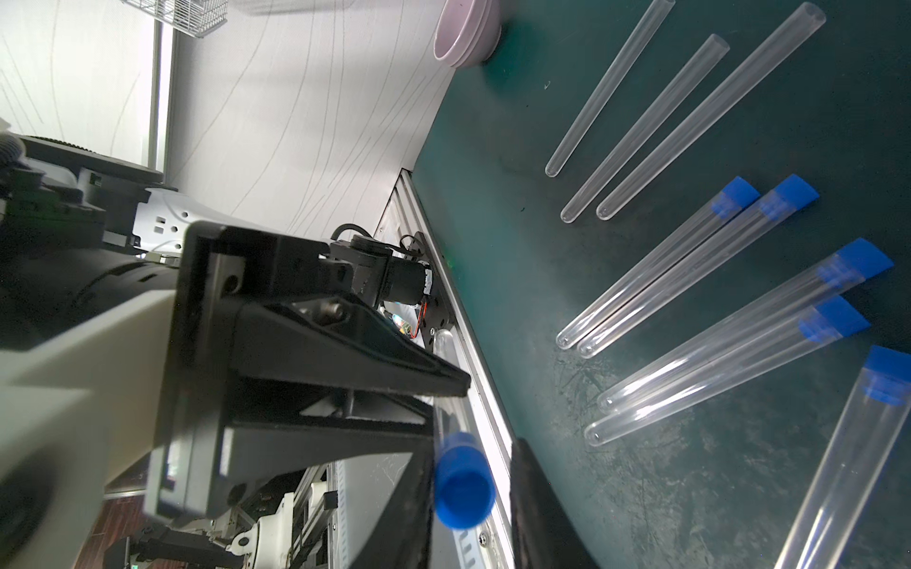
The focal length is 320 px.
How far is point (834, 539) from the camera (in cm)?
13.9
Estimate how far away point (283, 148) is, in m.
0.584
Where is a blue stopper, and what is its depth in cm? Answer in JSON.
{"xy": [463, 482], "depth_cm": 8.0}
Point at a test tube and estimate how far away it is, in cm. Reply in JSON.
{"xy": [792, 38], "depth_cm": 18.6}
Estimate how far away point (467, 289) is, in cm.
40.5
